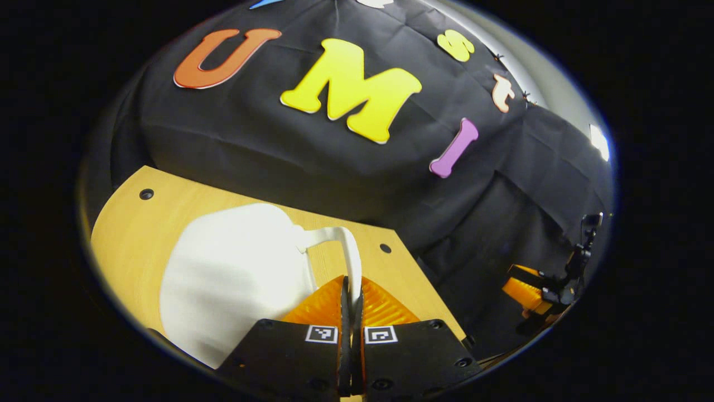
range pixel (354, 279) to pixel (294, 163) (inches):
17
line length pixel (340, 219) to pixel (370, 173) (inches):
9
more distant: pixel (294, 163) or pixel (370, 173):
pixel (370, 173)
far object pixel (486, 268) vs pixel (354, 279):
pixel (486, 268)
point-to-point distance pixel (486, 268)–pixel (345, 307) (inches):
40
pixel (340, 219) observed depth (inches):
25
pixel (345, 307) z-depth (inches):
4
pixel (369, 206) range from camera (inches):
25
